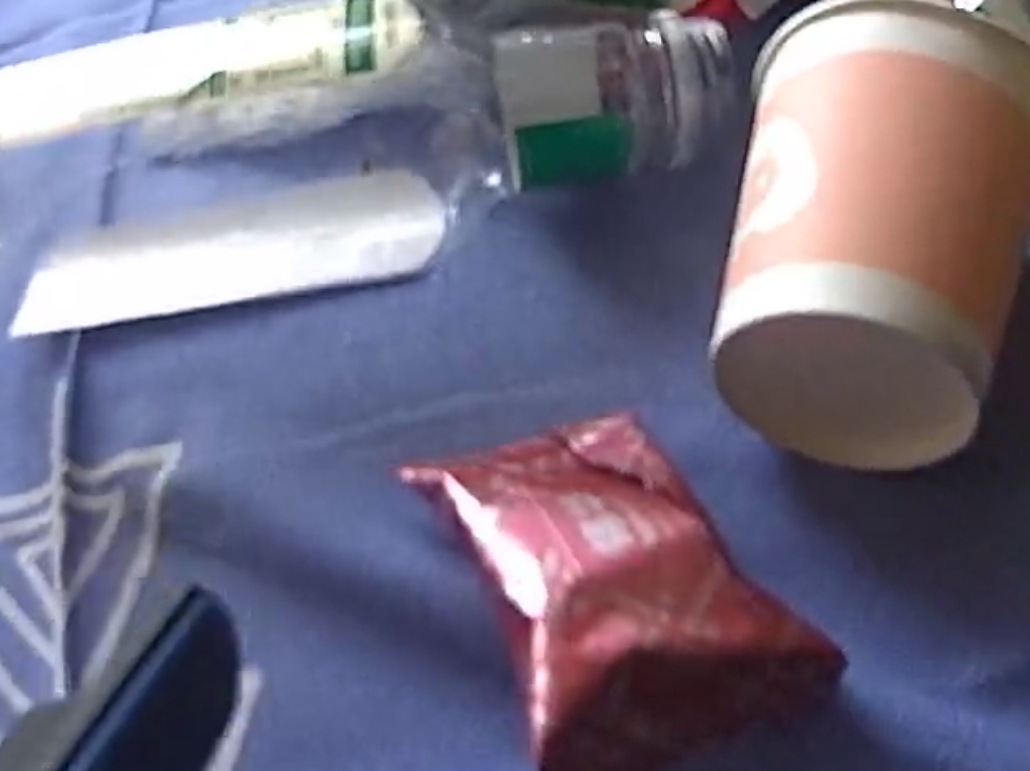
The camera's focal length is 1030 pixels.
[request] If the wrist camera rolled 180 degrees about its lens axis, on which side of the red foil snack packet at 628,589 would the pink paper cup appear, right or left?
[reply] left
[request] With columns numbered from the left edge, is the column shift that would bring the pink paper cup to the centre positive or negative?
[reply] negative
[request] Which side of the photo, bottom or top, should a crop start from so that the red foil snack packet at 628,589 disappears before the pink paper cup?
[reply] bottom
